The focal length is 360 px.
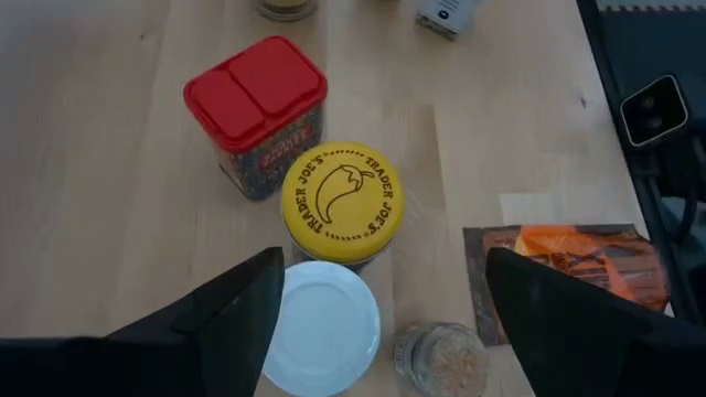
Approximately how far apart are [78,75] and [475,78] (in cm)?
31.0

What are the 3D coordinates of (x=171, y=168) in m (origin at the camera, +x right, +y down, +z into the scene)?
(-0.127, -0.023, 0.245)

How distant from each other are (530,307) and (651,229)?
0.267 meters

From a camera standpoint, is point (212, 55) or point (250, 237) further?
point (212, 55)

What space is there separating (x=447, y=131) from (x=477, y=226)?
7.8 cm

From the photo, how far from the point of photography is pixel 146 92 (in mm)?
263

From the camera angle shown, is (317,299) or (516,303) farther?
(317,299)

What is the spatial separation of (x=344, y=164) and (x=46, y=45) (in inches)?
11.00

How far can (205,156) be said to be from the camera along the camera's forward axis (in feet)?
0.824

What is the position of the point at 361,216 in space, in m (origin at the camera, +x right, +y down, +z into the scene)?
(0.002, 0.006, 0.136)

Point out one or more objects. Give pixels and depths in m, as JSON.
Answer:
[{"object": "white lid", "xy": [324, 329], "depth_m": 0.122}, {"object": "red-lidded box", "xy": [256, 110], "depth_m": 0.175}, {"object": "yellow lid", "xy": [342, 203], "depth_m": 0.137}]

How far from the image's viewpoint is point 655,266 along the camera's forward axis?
0.765ft

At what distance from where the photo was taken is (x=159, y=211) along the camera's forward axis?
235mm

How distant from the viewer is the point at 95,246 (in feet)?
0.730

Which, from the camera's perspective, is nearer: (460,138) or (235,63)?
(235,63)

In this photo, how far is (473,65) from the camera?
1.007 ft

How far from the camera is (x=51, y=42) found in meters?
0.268

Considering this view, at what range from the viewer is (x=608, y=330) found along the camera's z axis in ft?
0.205
